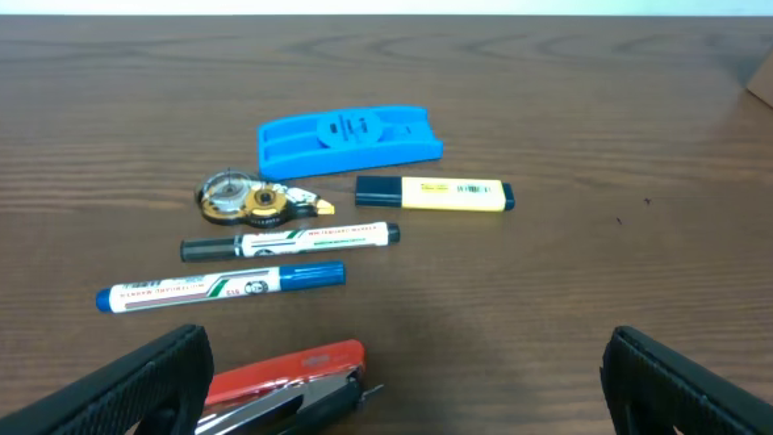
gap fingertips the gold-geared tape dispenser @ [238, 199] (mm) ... 239
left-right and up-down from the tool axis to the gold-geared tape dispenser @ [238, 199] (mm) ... 117 to the left, then 60 down
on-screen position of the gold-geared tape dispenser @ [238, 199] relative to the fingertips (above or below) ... above
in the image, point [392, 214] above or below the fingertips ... above
